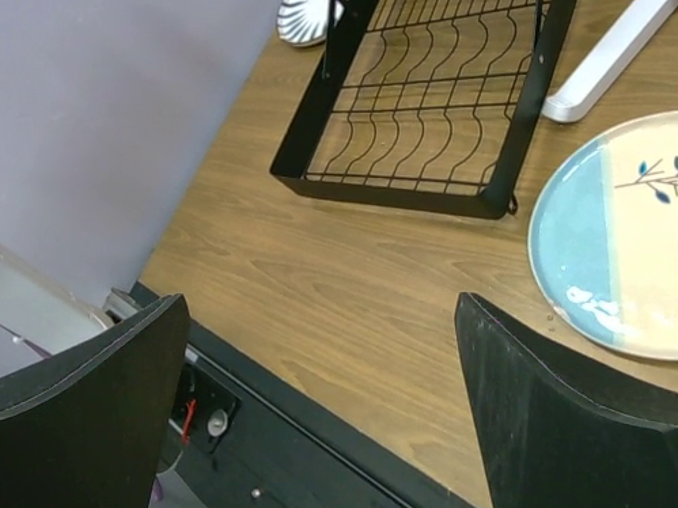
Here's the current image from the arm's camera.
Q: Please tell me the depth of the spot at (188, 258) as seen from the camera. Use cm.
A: 80.1 cm
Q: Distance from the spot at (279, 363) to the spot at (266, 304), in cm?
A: 8.1 cm
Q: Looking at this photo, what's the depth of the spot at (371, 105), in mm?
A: 652 mm
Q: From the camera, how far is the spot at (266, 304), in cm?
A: 66.1 cm
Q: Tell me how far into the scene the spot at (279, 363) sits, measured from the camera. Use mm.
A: 613 mm
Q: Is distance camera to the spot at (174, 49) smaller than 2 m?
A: yes
